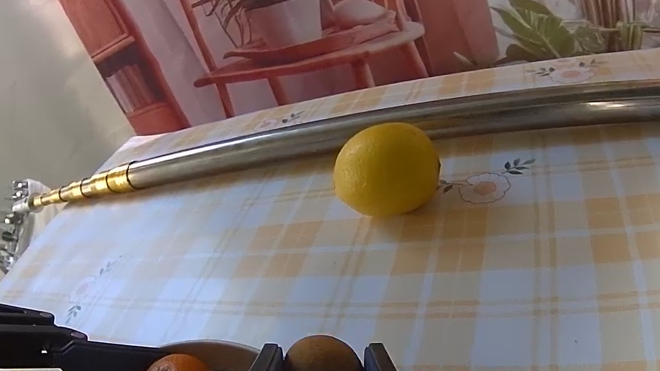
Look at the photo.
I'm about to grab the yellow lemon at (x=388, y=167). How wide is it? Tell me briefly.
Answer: Looks like 59 millimeters.
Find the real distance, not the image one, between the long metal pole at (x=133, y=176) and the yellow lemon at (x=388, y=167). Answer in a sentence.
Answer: That's roughly 309 millimeters.
